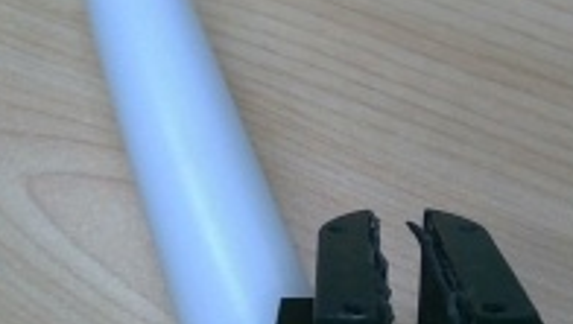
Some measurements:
Am I right that the surface at (68, 77) is closer to the camera than the surface at (299, 182), or not? True or false?
false
How far are the surface at (299, 182) and the surface at (68, 77) from each other, in centimeters? No need to be exact. Don't use digits.
seven centimetres
Range to the surface at (13, 214), in centimeters? No need to be exact. Don't use digits.
fifteen centimetres
In this image, is the surface at (249, 185) over 6.6 centimetres away from the camera? True or false?
true
How far away from the viewer does the surface at (209, 176) sit, in centimeters? No need to be exact. Don't use digits.
thirteen centimetres
Distance of the surface at (510, 202) from the lens, in centimeters? No need to be exact. Don't use digits.
thirteen centimetres
